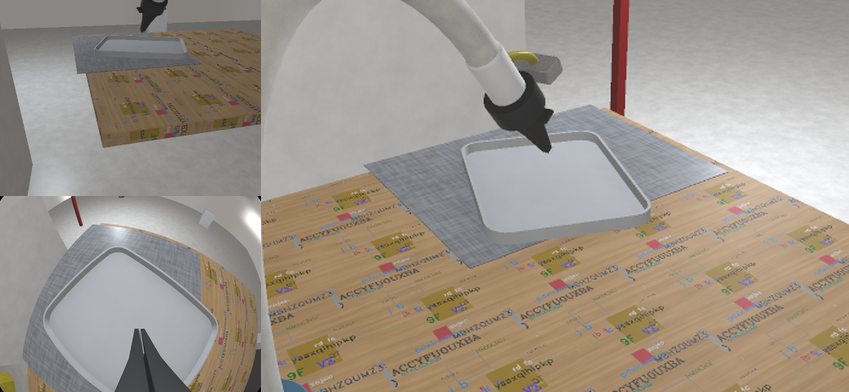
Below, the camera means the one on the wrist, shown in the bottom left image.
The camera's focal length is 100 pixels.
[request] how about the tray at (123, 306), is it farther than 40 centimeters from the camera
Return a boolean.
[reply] false
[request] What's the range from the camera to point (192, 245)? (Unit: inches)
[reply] About 49.3 inches.
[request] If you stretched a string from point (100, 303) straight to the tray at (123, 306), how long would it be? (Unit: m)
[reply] Best guess: 0.040 meters.
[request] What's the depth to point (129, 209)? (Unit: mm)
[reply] Roughly 1594 millimeters from the viewpoint.
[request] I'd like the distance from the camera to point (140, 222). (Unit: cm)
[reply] Its depth is about 137.5 centimeters.
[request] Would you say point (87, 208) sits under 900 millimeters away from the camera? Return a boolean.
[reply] false
